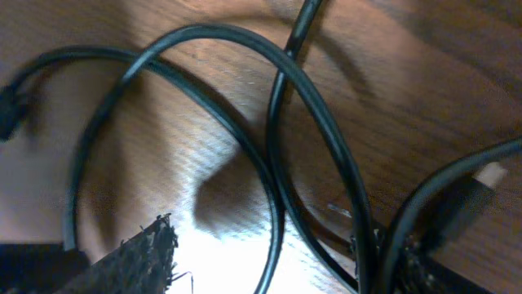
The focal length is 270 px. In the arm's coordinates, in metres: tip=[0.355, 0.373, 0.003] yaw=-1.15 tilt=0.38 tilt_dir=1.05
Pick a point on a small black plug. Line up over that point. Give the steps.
Small black plug: pixel (13, 109)
Spot straight below the gripper: (264, 230)
Offset right in the image ≈ -0.118 m
Offset up in the image ≈ 0.047 m
Image right, in the arm's axes = (cos(yaw), sin(yaw)) = (cos(-1.15), sin(-1.15)) = (0.408, -0.913)
Image up, in the arm's axes = (-sin(yaw), cos(yaw)) = (0.913, 0.408)
Move = offset right × image right + offset up × image up = -0.118 × (0.408, -0.913) + 0.047 × (0.913, 0.408) = (-0.005, 0.127) m
New position = tip + move = (0.355, 0.373) + (-0.005, 0.127) = (0.350, 0.500) m
Distance to move = √((-0.005)² + 0.127²) = 0.127 m
Lined up already (within 0.02 m)? 0.127 ≥ 0.02, so no
